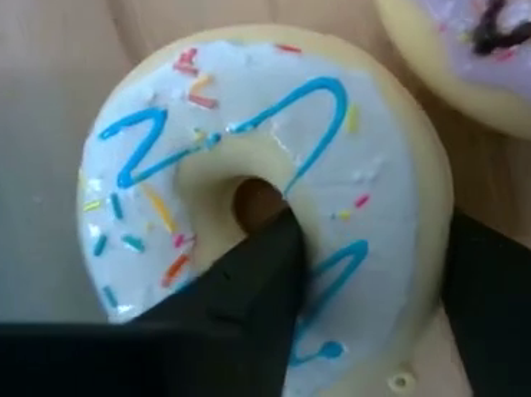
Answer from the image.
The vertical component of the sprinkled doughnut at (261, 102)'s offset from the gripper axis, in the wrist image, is 34 mm up.
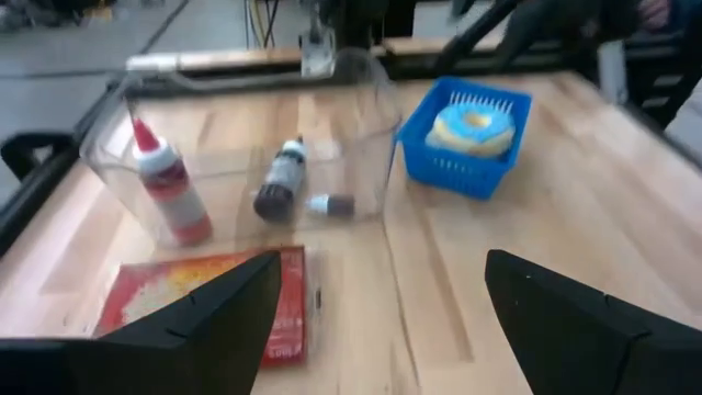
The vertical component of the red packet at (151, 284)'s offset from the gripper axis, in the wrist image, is 103 mm down.
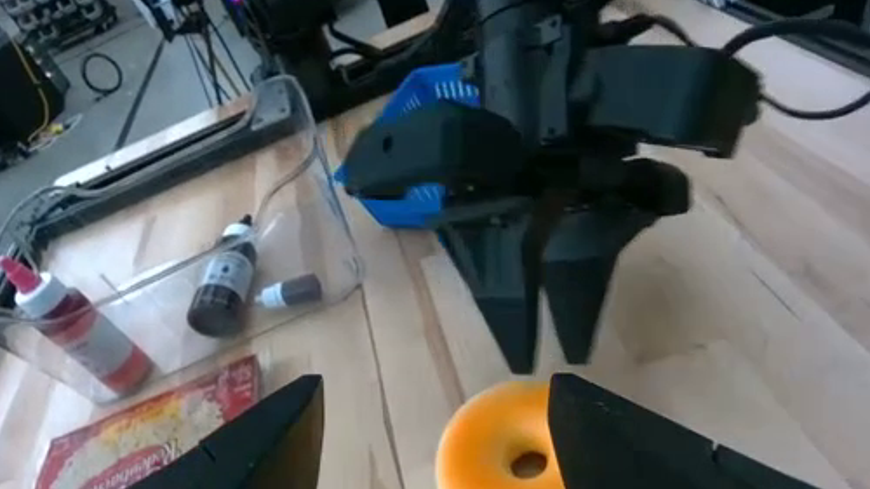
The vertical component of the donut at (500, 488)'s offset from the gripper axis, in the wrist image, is 101 mm down.
